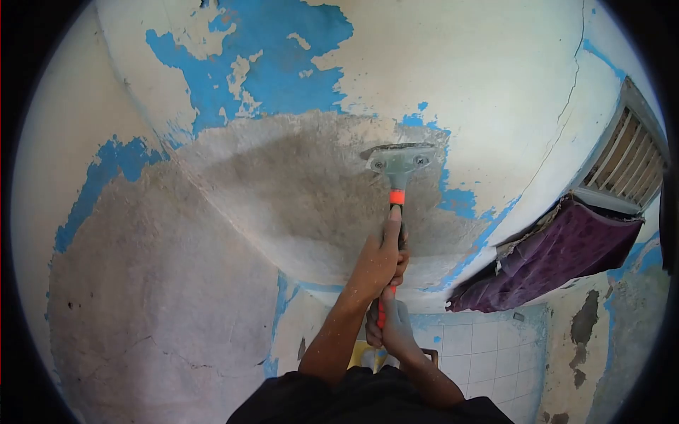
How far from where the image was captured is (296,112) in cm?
27.5

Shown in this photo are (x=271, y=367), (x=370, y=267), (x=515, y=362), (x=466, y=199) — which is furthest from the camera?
(x=515, y=362)

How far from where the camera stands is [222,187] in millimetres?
466

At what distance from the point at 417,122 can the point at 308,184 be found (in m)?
0.237

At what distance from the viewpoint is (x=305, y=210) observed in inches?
19.82

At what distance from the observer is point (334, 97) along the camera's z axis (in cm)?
25.0

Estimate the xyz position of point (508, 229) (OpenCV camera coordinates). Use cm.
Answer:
(43.9, 2.6, 46.1)

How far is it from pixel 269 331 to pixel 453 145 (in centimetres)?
99.1

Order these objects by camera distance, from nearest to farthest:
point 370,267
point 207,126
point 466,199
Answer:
1. point 370,267
2. point 207,126
3. point 466,199

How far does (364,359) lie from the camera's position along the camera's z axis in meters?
1.237

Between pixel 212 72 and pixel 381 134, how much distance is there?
0.874 feet

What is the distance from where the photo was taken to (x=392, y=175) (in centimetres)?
29.9

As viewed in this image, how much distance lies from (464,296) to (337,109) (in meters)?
0.872

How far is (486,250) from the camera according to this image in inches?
21.65

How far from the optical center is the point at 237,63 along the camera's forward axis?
0.665ft

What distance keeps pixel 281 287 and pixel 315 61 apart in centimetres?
99.8

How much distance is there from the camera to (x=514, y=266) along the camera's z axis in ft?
1.451

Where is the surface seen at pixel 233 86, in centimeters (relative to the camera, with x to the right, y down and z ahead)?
(-15.6, -18.8, 23.4)

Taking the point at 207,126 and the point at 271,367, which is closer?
the point at 207,126

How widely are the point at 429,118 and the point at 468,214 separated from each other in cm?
26.5

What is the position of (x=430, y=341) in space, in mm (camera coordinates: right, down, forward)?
(770, 1089, 1616)

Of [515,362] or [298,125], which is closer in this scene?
[298,125]

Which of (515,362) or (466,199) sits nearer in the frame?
(466,199)
